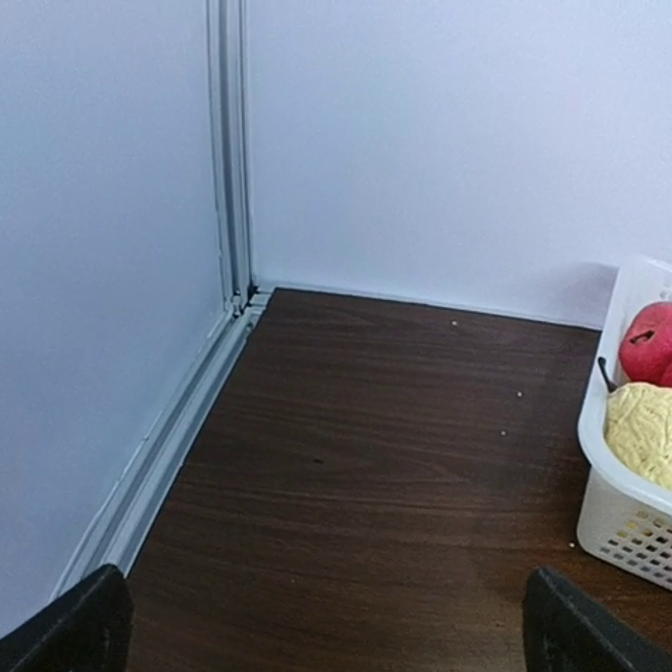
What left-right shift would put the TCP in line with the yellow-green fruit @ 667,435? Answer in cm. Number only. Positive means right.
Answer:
17
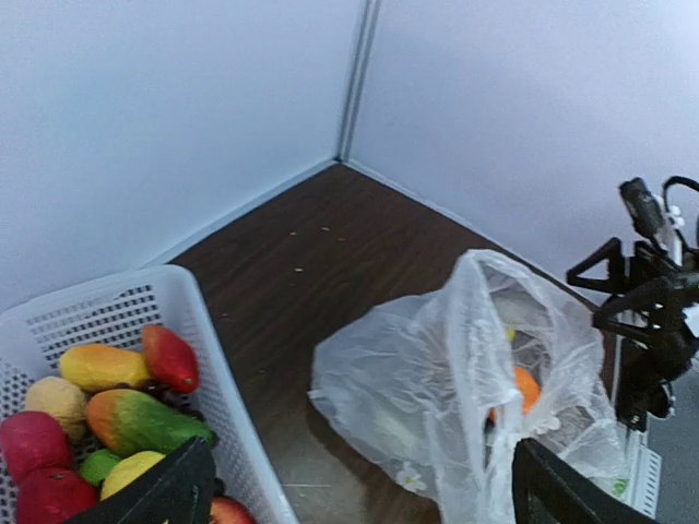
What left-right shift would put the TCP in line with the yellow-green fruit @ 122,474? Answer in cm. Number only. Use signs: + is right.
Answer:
-17
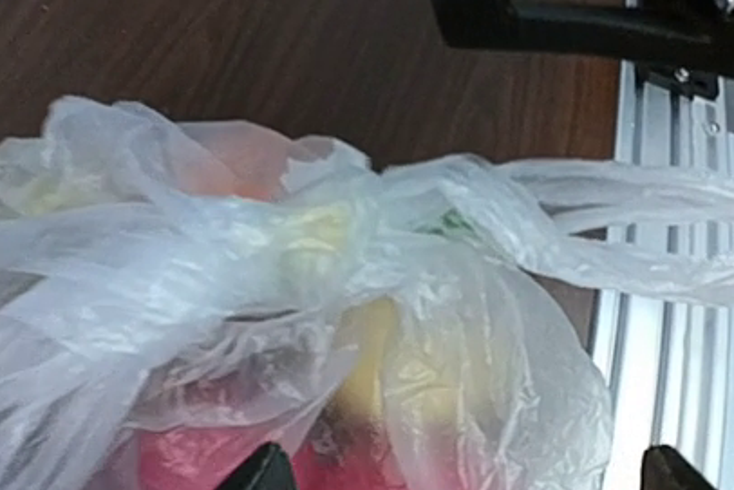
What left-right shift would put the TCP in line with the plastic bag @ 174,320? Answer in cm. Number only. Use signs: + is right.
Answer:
-7
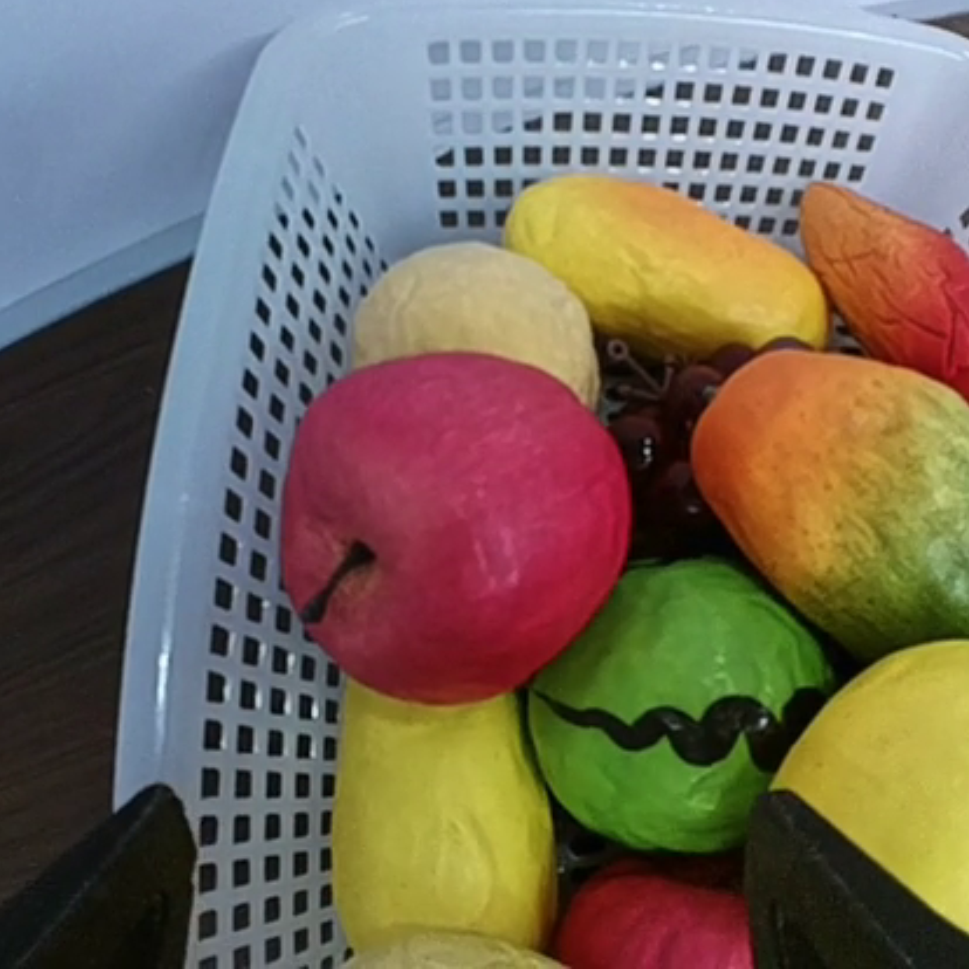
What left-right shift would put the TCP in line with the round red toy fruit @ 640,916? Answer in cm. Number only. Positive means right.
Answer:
4
